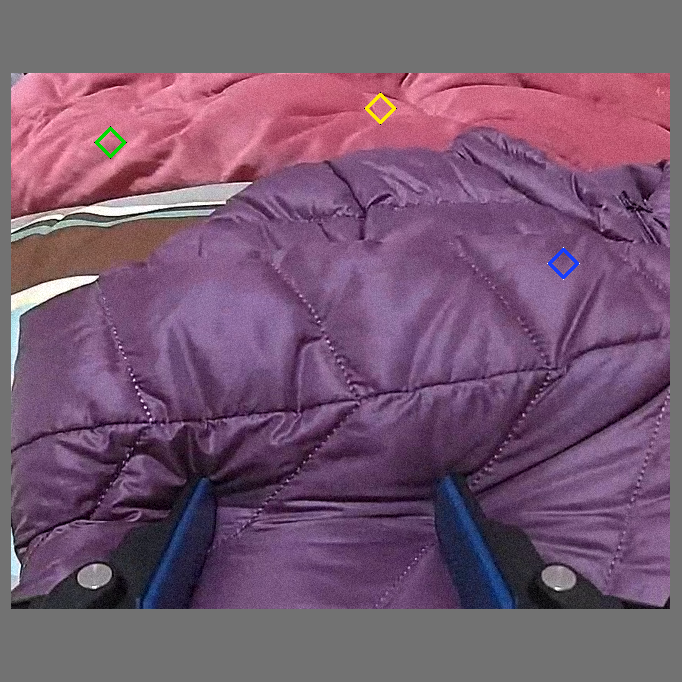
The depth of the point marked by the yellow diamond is 0.478 meters.
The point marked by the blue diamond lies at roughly 0.152 meters from the camera.
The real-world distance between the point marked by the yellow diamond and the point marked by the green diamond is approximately 0.281 meters.
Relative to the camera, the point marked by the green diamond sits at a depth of 0.389 meters.
